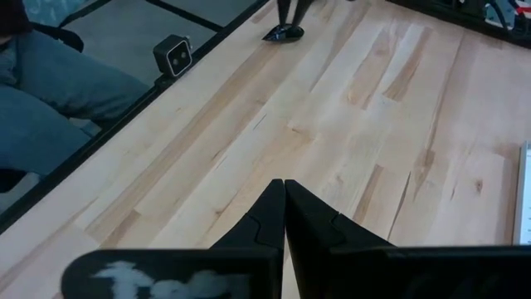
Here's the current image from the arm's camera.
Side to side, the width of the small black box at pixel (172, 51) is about 0.052 metres.
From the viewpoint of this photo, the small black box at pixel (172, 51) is 0.384 metres away.
